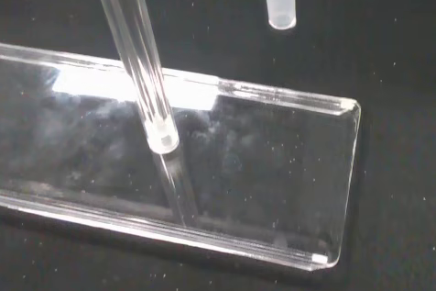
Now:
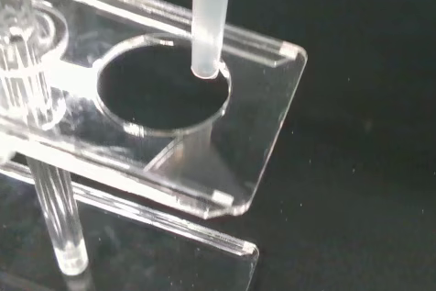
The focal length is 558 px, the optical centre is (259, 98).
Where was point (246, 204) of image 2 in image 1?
out of view
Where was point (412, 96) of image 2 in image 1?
out of view
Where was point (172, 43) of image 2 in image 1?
out of view
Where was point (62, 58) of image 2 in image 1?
out of view
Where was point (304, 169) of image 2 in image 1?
[390, 22]
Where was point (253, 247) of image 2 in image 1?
[353, 103]
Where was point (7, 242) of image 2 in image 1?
[91, 131]
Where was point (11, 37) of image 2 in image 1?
out of view
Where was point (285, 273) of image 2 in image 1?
[392, 125]
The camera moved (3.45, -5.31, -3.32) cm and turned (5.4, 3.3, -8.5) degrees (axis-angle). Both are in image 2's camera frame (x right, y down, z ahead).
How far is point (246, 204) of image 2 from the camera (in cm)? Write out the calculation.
Match in image 1: out of view, so can't triangulate
Estimated depth ≈ 16.1 cm
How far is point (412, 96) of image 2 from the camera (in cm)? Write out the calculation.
Match in image 1: out of view, so can't triangulate
Estimated depth ≈ 45.8 cm
